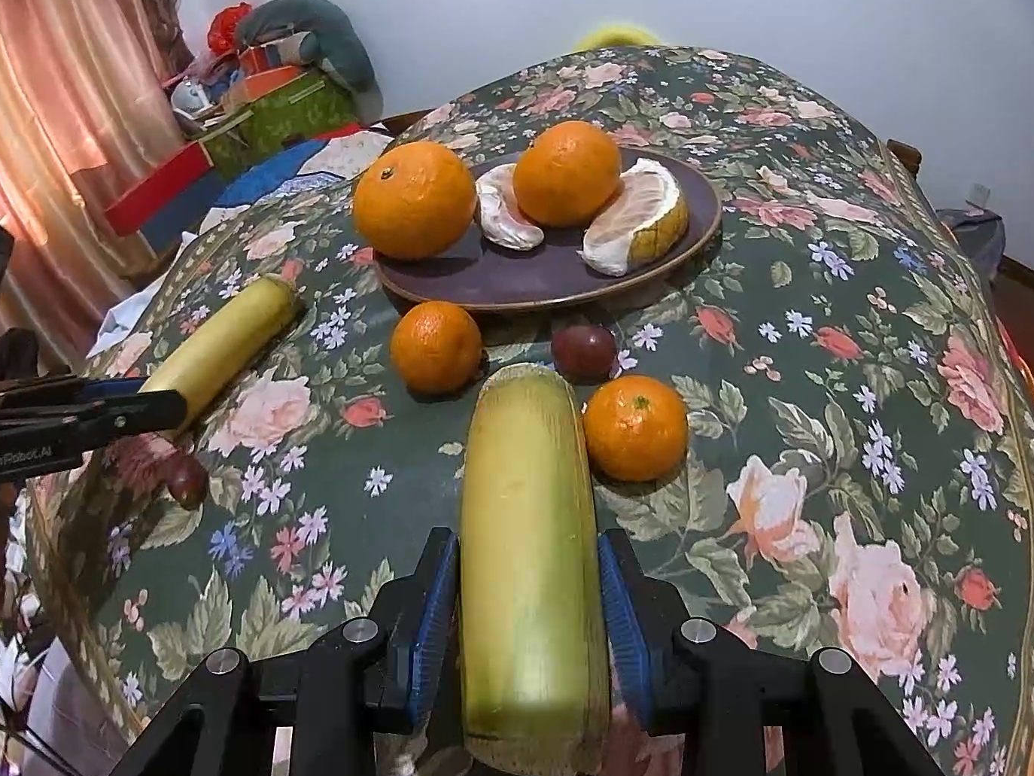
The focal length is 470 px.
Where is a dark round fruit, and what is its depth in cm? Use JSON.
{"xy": [585, 350], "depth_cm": 16.9}
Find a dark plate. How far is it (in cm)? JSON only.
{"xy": [561, 275], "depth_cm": 21.5}
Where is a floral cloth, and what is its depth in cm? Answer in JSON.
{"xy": [839, 399], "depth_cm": 15.1}
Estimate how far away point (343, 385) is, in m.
0.20
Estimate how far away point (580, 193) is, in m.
0.21
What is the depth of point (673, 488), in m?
0.14
